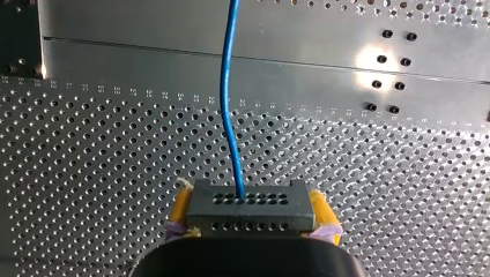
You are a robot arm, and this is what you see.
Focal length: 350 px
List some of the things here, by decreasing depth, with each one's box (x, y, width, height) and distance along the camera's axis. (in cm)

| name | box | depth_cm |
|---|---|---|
| perforated metal panel | [0, 0, 490, 277] | 45.7 |
| black screw | [3, 65, 12, 9] | 43.3 |

